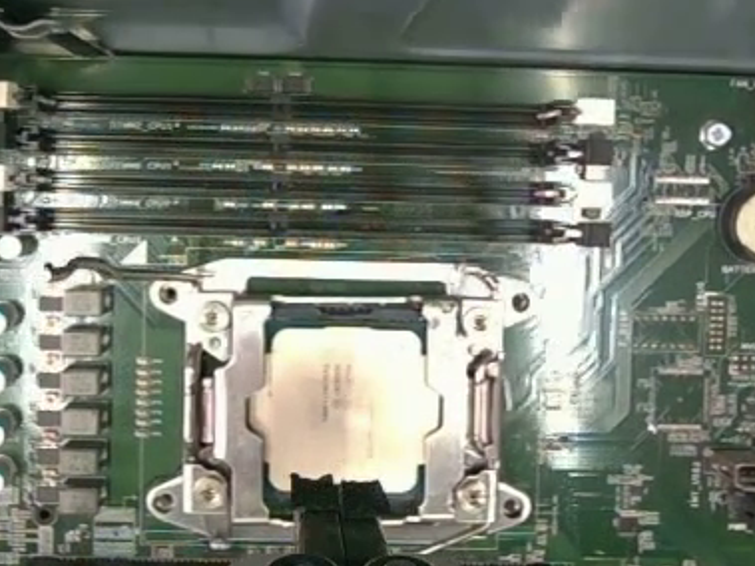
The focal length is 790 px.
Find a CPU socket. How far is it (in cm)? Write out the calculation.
Position in the image: (355, 371)
Edge pixels: (187, 401), (505, 404)
Size in pixels = sqrt((505 - 187)^2 + (404 - 401)^2) = 318 px
Real size ≈ 8.4 cm
Distance from the camera = focal length * real size / size in pixels = 790 * 8.4 / 318 = 20.9 cm
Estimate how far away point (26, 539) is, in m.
0.212
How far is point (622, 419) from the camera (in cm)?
21.5
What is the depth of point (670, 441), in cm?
21.6
